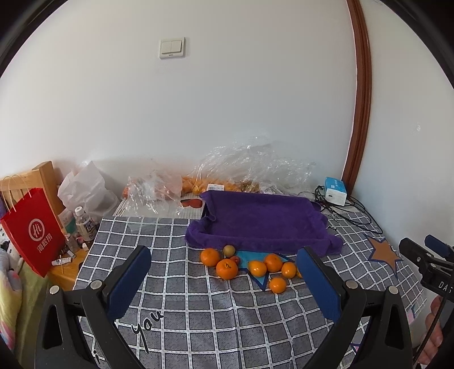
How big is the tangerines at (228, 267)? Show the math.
Physical size ≈ 4.2 cm
Endpoints: (218, 276), (236, 262)
Size in pixels = √((236 - 218)² + (276 - 262)²) = 23 px
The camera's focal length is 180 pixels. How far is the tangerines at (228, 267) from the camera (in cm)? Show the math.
Distance from the camera = focal length · physical size / size in pixels = 180 · 4.2 / 23 = 32.9 cm
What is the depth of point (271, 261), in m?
0.328
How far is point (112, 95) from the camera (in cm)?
46.6
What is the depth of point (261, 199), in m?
0.540
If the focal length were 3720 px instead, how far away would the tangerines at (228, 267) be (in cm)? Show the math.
Distance from the camera = focal length · physical size / size in pixels = 3720 · 4.2 / 23 = 679.3 cm
